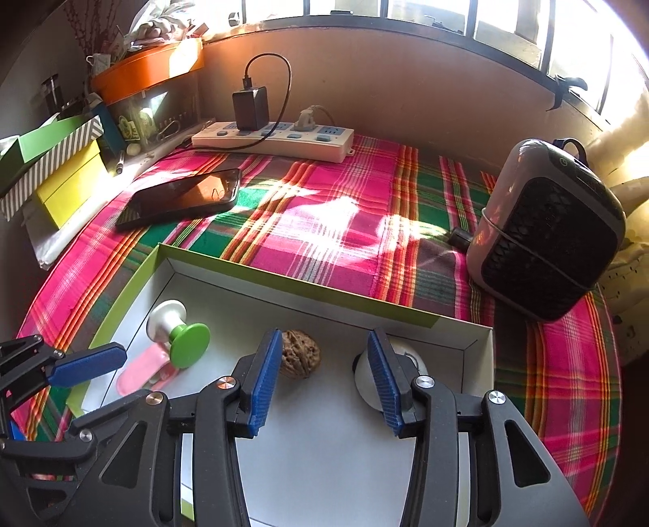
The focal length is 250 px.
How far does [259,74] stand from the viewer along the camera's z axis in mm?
364

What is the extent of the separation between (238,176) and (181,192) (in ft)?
0.23

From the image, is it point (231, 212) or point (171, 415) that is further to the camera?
point (231, 212)

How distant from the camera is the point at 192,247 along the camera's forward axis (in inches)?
8.10

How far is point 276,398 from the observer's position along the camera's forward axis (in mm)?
132

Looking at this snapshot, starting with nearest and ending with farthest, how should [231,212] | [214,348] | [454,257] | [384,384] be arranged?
[384,384], [214,348], [454,257], [231,212]

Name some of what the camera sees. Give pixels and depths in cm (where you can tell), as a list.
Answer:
- orange tub [150, 71]
- walnut [302, 355]: 12.7 cm
- small grey heater [547, 230]

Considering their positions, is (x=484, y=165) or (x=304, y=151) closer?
(x=304, y=151)

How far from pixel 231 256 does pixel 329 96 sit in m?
0.35

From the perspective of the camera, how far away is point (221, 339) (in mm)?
153

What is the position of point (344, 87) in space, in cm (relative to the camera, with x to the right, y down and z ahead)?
(3.8, -31.8, 34.4)

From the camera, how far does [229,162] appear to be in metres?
0.31

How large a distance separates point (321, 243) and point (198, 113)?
493 mm

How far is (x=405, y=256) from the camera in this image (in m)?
0.20

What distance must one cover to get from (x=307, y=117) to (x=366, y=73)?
0.14 meters

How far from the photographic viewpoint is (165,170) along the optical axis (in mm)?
308

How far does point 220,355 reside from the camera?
0.480ft

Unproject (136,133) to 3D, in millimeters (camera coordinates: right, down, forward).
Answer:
(-378, -281, 343)
